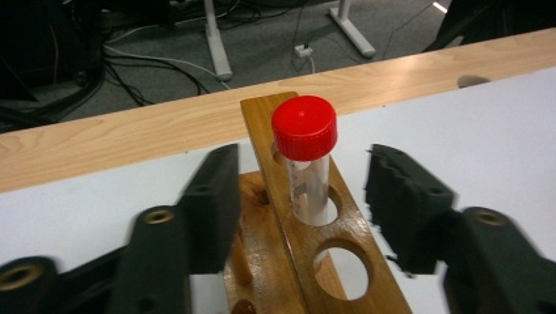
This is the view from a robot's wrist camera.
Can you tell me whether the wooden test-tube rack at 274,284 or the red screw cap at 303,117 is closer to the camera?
The red screw cap
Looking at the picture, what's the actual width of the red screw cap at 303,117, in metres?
0.019 metres
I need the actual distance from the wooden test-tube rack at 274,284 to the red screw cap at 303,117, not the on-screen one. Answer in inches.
4.7 inches
